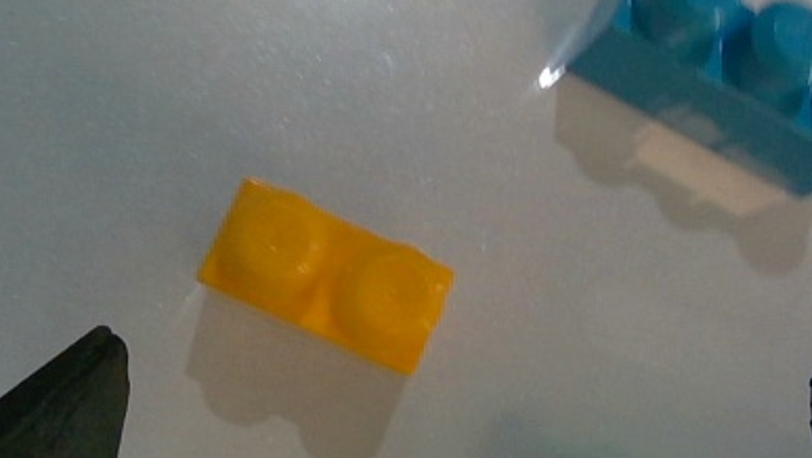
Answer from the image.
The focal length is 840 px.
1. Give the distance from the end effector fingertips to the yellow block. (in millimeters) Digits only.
103
